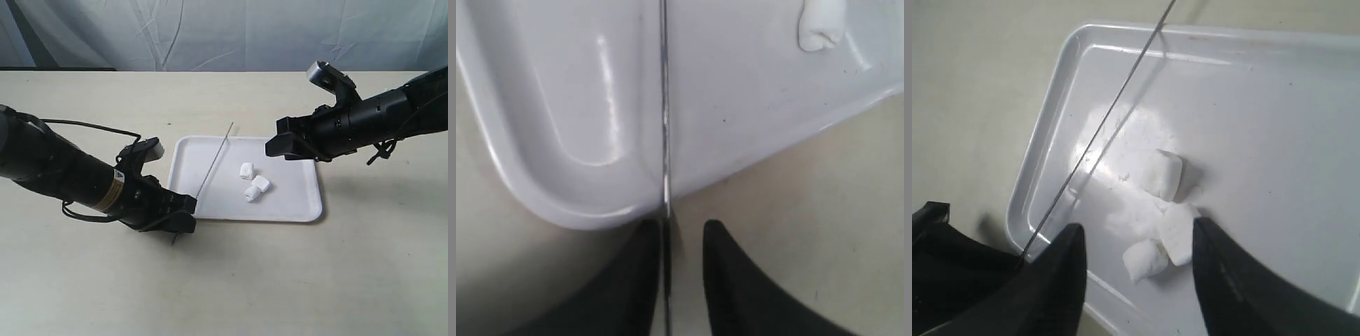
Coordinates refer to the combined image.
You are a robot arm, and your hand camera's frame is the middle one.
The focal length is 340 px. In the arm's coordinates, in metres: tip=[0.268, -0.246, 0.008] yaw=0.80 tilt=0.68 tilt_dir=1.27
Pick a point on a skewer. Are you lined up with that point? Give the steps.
Skewer: pixel (664, 104)
Spot straight below the gripper: (665, 235)
Gap right in the picture ~ 0.000 m
Gap up in the picture ~ 0.049 m
Picture right, in the arm's axes = (cos(yaw), sin(yaw)) = (cos(0.80), sin(0.80)) = (0.697, 0.717)
Picture up, in the arm's axes = (-sin(yaw), cos(yaw)) = (-0.717, 0.697)
Move = gap right * picture right + gap up * picture up = 0.000 * (0.697, 0.717) + 0.049 * (-0.717, 0.697) = (-0.035, 0.034) m
New position = tip + move = (0.268, -0.246) + (-0.035, 0.034) = (0.233, -0.212) m
Length of the move = sqrt((-0.035)**2 + 0.034**2) = 0.049 m
Lined up (within 0.02 m)? 0.049 >= 0.02, so no
